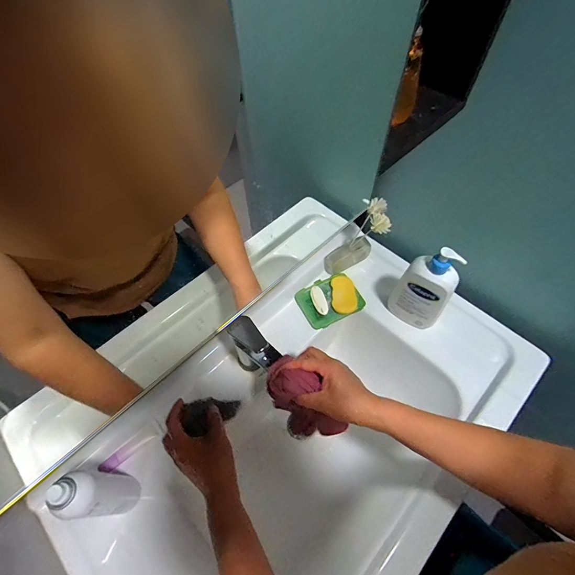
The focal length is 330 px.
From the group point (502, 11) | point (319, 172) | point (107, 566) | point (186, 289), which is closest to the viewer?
point (502, 11)

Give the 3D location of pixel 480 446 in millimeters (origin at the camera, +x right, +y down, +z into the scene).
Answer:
(237, 195, 404)

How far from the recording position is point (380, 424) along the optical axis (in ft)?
1.45

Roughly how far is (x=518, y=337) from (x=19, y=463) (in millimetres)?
928

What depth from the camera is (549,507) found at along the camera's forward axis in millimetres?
355

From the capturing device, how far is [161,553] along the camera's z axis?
0.51m

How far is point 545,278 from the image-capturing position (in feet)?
1.81

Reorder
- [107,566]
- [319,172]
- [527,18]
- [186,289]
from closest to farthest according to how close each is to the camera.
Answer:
[527,18], [107,566], [186,289], [319,172]

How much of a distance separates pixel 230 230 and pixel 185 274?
14.6 cm

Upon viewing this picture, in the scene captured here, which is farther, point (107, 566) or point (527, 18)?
point (107, 566)

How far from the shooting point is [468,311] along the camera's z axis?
0.68 meters

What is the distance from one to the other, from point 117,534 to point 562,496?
0.59 metres

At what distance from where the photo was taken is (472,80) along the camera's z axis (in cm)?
42.0

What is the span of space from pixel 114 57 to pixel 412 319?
2.336ft

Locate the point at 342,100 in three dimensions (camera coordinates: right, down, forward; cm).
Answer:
(11.0, -37.2, 65.5)

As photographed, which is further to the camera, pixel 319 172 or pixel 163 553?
pixel 319 172

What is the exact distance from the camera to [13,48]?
452 millimetres

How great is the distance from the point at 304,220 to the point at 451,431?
58.9 cm

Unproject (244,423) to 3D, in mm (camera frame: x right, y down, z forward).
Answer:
(-88, 281, 678)

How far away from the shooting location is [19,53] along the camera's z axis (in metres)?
0.46

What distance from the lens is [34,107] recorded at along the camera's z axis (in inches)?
19.80

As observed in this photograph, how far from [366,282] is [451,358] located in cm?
23.1

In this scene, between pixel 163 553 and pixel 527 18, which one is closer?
pixel 527 18
